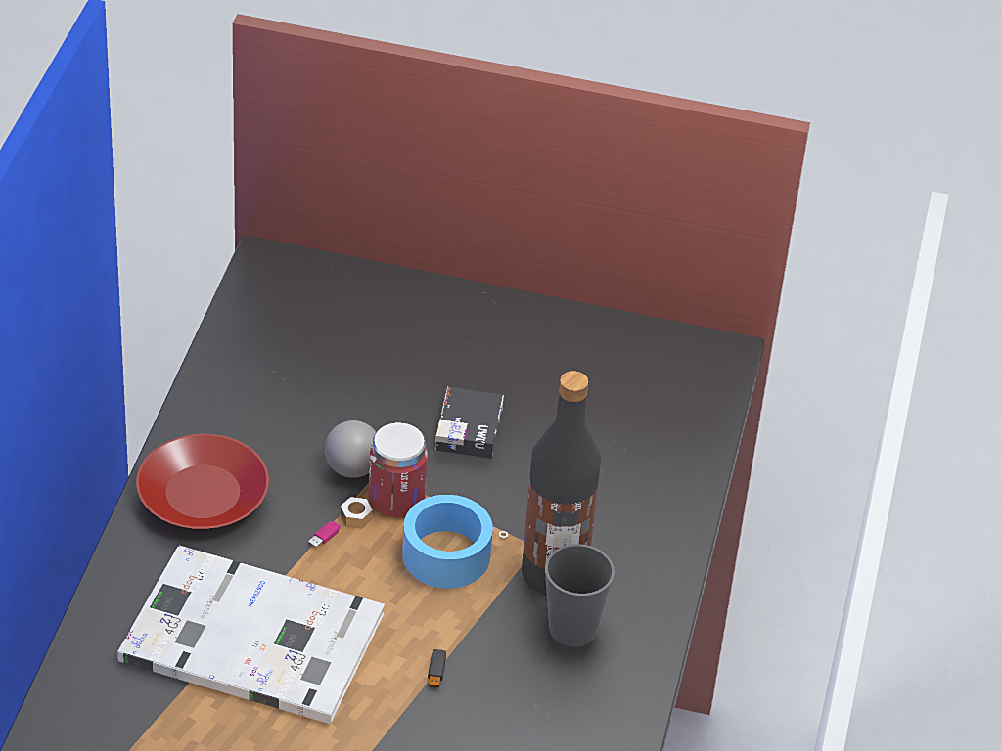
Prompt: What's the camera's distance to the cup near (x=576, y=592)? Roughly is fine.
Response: 3.2 metres

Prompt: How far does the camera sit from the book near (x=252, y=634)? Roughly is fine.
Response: 3.1 metres

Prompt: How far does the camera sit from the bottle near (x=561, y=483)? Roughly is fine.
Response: 3.1 metres

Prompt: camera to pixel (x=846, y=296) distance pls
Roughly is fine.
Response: 4.7 metres

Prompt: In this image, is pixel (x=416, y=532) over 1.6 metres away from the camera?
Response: Yes

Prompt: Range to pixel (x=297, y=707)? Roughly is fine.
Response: 3.0 metres

